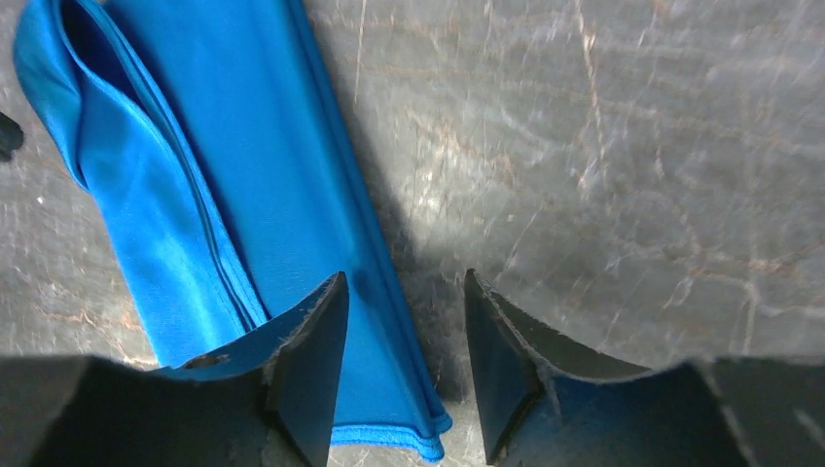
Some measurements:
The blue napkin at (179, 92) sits 15.0 centimetres from the gripper's fingertips.
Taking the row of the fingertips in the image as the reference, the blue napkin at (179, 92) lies above it.
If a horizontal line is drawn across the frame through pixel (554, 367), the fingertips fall above it.
